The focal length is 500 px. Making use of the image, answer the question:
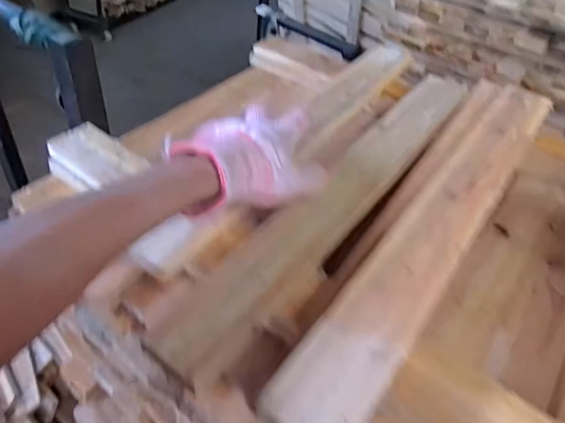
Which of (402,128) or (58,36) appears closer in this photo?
(402,128)

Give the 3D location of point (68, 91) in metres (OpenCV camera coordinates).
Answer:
(-0.338, -0.191, 0.749)

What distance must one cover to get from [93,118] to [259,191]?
1.690 ft

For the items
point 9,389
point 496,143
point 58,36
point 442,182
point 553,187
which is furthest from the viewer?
point 9,389

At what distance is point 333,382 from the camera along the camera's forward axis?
0.318 metres

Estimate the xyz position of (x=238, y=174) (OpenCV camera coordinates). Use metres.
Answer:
(-0.034, -0.029, 0.370)

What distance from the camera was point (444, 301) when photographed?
0.441 meters

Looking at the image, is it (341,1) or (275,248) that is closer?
(275,248)

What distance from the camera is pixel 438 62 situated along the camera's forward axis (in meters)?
0.889

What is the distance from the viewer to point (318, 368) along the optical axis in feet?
1.056

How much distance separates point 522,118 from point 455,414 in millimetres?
353

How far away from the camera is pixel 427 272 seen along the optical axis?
391mm

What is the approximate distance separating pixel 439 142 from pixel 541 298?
17.3 centimetres

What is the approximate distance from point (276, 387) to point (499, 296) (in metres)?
0.244

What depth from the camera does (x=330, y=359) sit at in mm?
328

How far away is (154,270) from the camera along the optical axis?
39.8cm

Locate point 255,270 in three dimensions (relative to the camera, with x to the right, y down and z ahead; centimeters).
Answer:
(-2.2, 4.4, 39.3)

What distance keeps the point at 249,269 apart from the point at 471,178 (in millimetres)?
226

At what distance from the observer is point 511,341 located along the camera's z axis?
427mm

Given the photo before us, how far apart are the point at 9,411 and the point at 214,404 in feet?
2.903

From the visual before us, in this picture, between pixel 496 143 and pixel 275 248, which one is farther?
pixel 496 143

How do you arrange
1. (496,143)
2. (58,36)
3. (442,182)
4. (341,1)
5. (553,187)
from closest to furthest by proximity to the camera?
(442,182) < (496,143) < (553,187) < (58,36) < (341,1)

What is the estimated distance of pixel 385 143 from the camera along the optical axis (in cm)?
52.5
